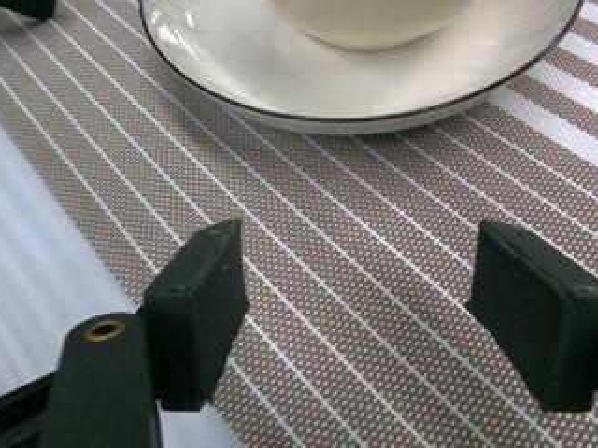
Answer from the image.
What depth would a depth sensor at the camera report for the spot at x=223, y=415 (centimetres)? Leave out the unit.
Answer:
12.4
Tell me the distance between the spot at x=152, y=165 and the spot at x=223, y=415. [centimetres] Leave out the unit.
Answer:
10.2
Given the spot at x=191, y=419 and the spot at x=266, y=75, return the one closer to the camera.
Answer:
spot at x=191, y=419
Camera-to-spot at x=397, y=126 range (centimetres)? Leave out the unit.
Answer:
13.3
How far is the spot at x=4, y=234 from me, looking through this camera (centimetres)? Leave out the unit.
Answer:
16.7
